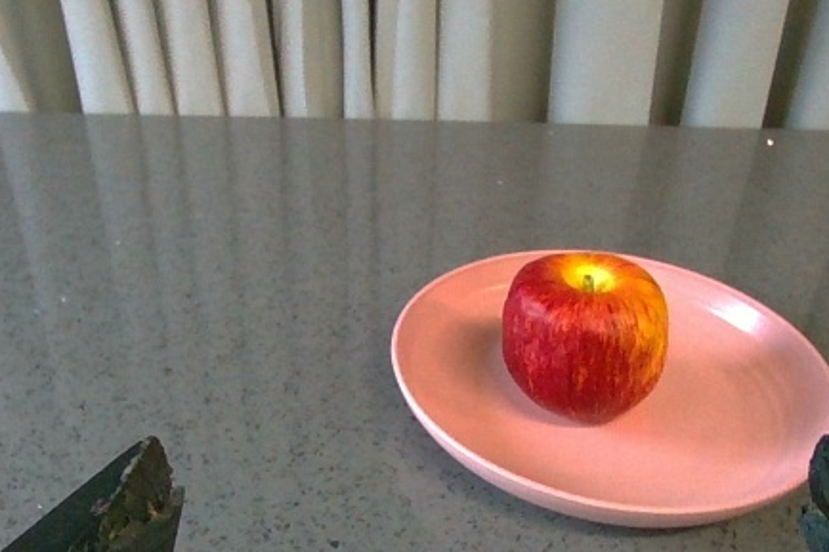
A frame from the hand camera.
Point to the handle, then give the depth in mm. can't see any handle
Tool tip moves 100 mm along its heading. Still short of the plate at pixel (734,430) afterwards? yes
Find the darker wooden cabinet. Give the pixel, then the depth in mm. not in frame
